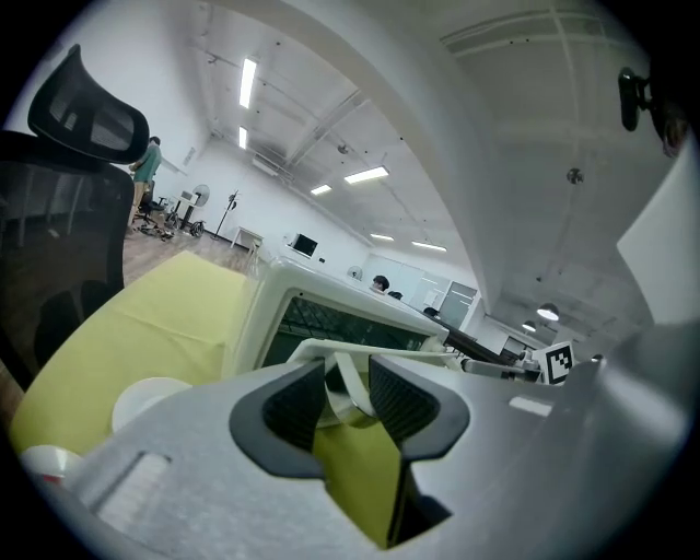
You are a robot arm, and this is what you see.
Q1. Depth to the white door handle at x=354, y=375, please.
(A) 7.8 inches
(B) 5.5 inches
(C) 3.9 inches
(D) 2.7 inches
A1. C

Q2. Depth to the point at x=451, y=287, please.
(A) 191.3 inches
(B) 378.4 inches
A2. A

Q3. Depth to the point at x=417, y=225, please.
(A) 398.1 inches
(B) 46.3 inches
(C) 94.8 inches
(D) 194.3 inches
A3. D

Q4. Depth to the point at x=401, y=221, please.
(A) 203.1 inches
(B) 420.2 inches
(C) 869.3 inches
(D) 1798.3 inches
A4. A

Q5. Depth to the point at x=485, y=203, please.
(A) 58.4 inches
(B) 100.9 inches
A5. A

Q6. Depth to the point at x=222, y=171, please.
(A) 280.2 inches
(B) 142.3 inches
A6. B

